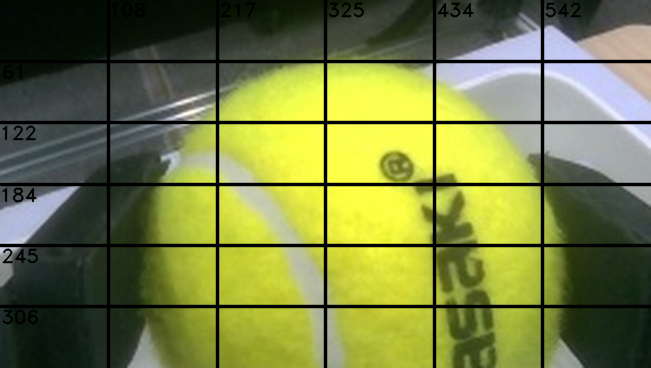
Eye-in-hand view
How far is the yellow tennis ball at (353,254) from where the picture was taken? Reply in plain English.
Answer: About 6.9 centimetres from the camera.
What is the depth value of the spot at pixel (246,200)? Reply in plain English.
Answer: It's 7.2 centimetres away.
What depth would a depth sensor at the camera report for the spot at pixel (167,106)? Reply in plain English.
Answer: It's about 123.3 centimetres away.
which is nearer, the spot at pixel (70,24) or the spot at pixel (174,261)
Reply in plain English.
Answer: It looks like the spot at pixel (174,261) is nearer.
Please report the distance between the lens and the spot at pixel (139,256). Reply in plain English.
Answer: I'd say 8.2 centimetres.
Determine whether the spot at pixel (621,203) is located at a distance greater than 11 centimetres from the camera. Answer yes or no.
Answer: no
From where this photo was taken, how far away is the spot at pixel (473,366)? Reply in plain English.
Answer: The camera is 7.4 centimetres from the spot at pixel (473,366).
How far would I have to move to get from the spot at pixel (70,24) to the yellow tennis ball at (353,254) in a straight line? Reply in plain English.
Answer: roughly 114.5 centimetres
